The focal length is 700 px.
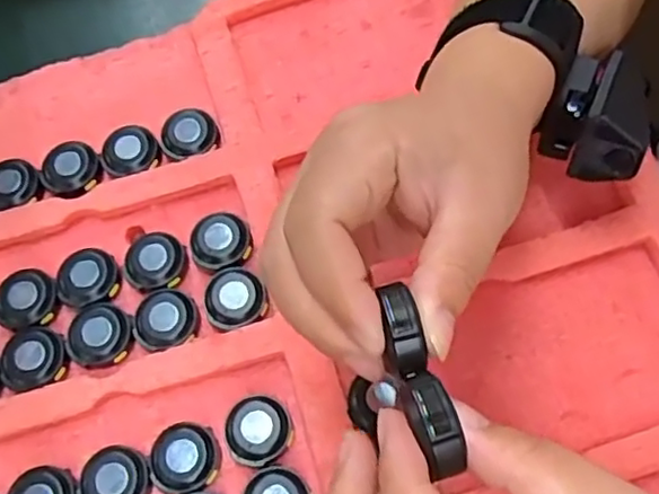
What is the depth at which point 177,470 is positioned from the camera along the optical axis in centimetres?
29.9

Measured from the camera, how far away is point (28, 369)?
0.323 meters

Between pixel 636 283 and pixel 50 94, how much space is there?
0.328m

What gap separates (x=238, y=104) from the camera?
1.224 feet

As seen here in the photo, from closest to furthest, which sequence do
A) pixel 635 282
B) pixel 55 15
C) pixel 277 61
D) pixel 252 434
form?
pixel 252 434 → pixel 635 282 → pixel 277 61 → pixel 55 15

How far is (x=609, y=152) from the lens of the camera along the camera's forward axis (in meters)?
0.292

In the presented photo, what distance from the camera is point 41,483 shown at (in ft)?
0.989

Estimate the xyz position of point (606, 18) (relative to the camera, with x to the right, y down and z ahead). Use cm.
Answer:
(13.9, -11.5, 35.1)

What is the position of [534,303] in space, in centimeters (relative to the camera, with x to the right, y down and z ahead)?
(9.8, 2.7, 33.3)

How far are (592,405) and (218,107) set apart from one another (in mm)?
237

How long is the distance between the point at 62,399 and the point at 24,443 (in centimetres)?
2.8

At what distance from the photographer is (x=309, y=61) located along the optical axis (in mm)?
391

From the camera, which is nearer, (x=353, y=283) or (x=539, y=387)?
(x=353, y=283)

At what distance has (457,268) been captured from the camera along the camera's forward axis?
8.38 inches

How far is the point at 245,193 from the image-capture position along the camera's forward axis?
13.85 inches

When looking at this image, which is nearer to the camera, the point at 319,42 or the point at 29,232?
the point at 29,232

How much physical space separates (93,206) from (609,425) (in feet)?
0.880

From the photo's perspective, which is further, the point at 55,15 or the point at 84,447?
the point at 55,15

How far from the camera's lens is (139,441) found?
32.0 cm

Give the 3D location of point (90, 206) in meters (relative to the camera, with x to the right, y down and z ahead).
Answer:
(-0.122, -0.020, 0.358)

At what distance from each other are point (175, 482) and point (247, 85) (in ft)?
0.677

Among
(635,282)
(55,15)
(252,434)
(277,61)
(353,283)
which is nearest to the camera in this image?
(353,283)
